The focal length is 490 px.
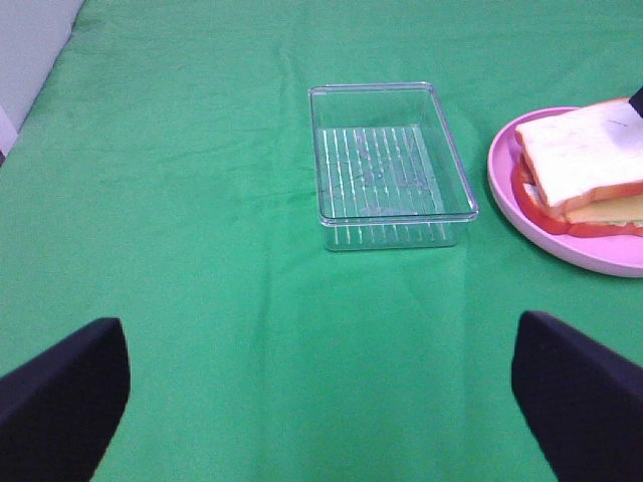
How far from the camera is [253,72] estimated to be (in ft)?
2.052

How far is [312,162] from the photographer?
519 mm

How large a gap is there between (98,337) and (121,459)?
0.900 feet

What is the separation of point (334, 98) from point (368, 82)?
107 millimetres

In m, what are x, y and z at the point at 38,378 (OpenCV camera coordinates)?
(-0.049, 0.028, 0.088)

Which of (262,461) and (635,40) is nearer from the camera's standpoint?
(262,461)

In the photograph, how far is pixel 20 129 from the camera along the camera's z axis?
545 millimetres

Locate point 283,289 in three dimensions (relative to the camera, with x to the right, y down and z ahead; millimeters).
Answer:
(-30, 59, 416)

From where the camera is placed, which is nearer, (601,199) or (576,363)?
(576,363)

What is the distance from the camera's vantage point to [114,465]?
327 mm

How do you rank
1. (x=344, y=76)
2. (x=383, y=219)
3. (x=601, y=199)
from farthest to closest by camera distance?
(x=344, y=76)
(x=601, y=199)
(x=383, y=219)

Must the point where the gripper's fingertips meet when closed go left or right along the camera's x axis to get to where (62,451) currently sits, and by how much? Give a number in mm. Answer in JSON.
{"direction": "left", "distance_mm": 47}

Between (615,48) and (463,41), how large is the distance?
0.666 ft

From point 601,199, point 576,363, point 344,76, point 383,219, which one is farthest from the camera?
point 344,76

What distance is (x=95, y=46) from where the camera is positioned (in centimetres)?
65.7

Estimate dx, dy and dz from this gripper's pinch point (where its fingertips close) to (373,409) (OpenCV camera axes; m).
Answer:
(0.038, 0.103, 0.233)

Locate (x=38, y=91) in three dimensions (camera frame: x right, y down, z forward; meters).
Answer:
(-0.330, -0.150, 0.589)

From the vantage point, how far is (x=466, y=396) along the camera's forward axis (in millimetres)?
361

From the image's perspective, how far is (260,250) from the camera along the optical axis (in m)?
0.443

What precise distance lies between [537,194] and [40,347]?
1.439ft

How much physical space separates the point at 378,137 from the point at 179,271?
0.259m

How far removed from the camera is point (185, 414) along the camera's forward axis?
13.74 inches

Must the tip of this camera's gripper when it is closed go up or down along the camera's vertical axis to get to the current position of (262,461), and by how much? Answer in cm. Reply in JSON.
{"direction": "down", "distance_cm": 12.8}

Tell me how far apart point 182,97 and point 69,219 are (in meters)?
0.203

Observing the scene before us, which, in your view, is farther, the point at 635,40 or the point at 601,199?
the point at 635,40

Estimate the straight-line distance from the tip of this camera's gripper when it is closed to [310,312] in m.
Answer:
0.285

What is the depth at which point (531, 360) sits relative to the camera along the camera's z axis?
0.369 ft
